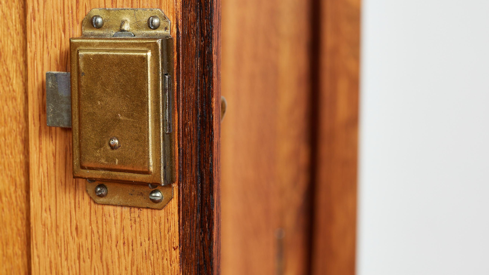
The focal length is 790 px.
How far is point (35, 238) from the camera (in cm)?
32.5
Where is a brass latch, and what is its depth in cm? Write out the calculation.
Location: (118, 107)
Edges: (114, 8), (124, 205)
Size in the image = √((124 − 114)² + (205 − 8)²) = 197 px
Real size ≈ 7.4 cm
Depth = focal length × real size / size in the image = 790 × 7.4 / 197 = 29.7 cm
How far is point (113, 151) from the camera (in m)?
0.297
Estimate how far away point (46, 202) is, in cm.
32.2
